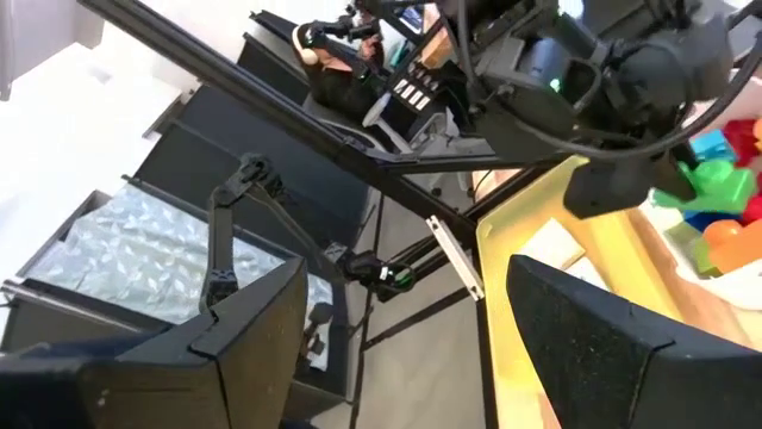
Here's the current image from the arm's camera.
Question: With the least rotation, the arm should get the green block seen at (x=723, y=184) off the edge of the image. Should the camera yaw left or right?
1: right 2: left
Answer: 2: left

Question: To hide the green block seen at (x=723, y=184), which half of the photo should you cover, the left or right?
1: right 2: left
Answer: 1: right

